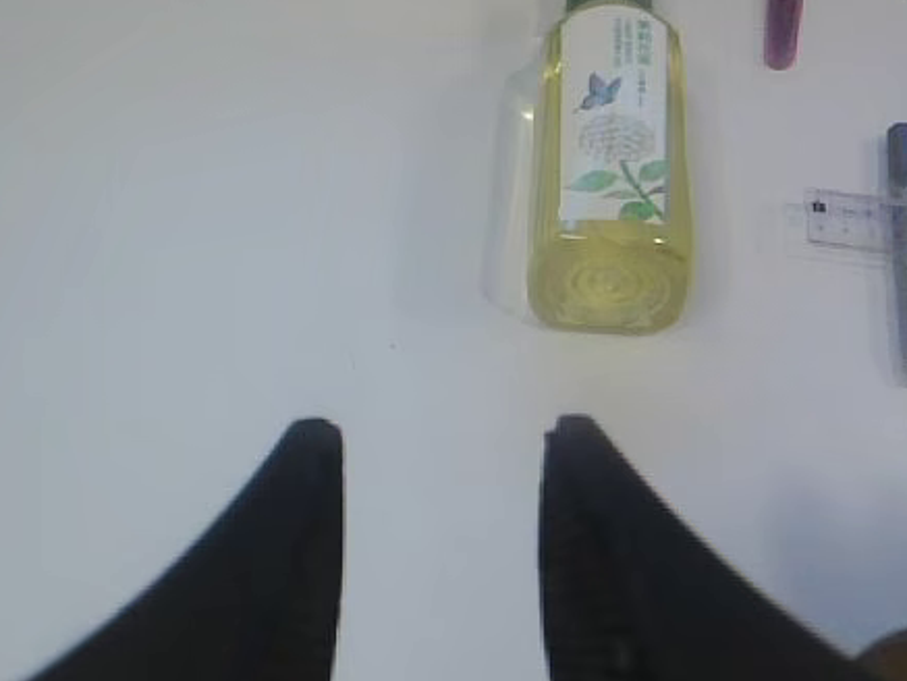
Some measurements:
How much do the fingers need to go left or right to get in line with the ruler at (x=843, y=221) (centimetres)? right: 17.4
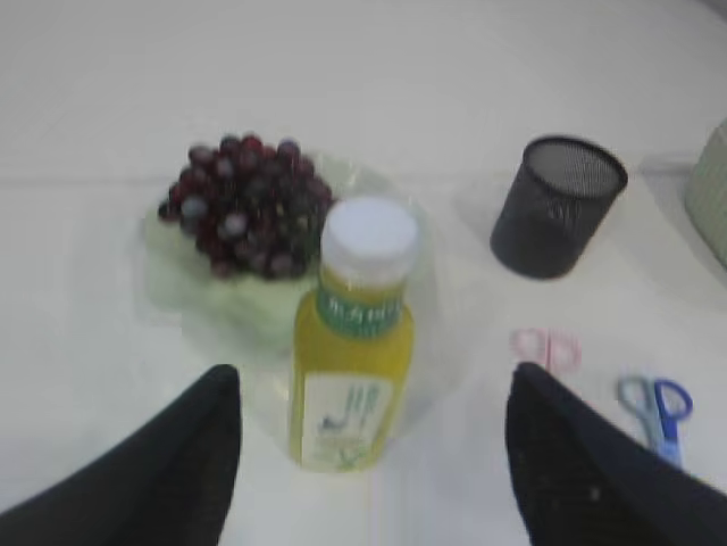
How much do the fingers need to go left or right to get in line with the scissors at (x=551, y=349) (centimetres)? right: 14.3
